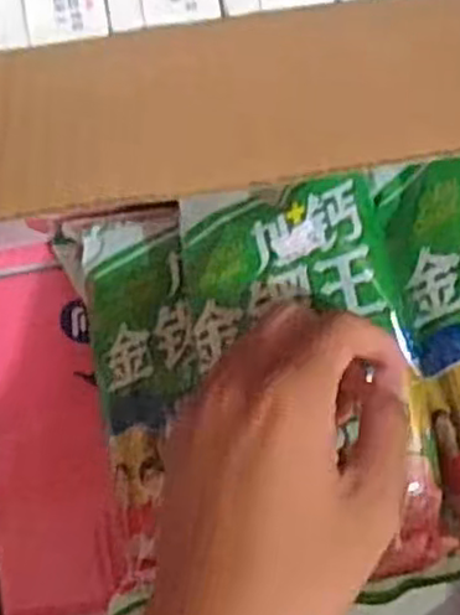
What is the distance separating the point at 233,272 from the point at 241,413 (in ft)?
0.301

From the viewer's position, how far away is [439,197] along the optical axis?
356 millimetres

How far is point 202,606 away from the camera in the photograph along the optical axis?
0.283 metres

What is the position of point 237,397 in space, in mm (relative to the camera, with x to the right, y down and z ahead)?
(3, 32, 304)

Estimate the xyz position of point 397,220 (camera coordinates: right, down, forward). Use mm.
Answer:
(75, -39, 374)

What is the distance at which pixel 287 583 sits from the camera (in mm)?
283

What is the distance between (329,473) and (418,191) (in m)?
0.138

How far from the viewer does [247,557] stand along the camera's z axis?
284mm

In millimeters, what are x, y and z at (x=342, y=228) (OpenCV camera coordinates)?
(48, -34, 354)

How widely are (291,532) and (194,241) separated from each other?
0.496ft

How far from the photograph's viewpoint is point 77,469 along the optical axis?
536mm

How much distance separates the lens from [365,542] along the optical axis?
0.290m

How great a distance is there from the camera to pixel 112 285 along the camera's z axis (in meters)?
0.443

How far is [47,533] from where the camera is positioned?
1.704ft

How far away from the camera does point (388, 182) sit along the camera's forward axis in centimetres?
37.6

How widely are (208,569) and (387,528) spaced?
0.063 m
